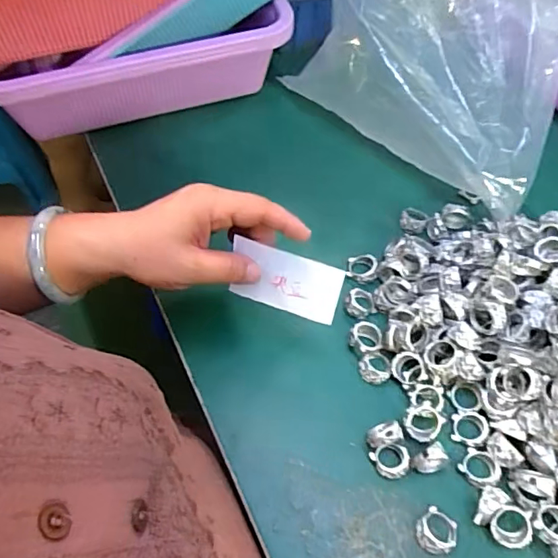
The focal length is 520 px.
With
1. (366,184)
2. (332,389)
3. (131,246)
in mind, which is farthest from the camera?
(366,184)

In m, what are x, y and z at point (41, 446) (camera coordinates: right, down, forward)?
(-0.094, 0.067, 0.206)

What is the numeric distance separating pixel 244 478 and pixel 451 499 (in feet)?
0.456

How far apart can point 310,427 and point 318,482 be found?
0.128 feet

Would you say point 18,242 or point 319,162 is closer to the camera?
point 18,242

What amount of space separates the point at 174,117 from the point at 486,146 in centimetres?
30.8

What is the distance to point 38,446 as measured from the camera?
204 millimetres

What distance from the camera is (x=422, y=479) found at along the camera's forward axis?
351 millimetres

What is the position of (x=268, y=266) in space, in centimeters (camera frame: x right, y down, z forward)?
(-0.7, -0.8, 35.3)

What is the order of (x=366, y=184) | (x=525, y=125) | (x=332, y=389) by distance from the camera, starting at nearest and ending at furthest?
(x=332, y=389)
(x=525, y=125)
(x=366, y=184)

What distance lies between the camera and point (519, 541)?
0.319 metres

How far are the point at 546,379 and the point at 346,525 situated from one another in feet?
0.546

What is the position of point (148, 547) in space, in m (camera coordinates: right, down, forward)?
(-0.055, 0.113, 0.217)

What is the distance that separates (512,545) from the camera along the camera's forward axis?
320 mm

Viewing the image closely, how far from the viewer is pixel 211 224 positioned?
1.086 feet

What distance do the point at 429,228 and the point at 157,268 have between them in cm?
25.7

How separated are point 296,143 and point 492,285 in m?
0.254

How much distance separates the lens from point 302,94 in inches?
21.55

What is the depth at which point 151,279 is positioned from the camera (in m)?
0.330

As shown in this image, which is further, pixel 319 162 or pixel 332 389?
pixel 319 162

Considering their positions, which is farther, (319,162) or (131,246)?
(319,162)

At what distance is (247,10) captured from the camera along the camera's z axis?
0.497 metres

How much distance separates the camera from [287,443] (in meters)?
0.364
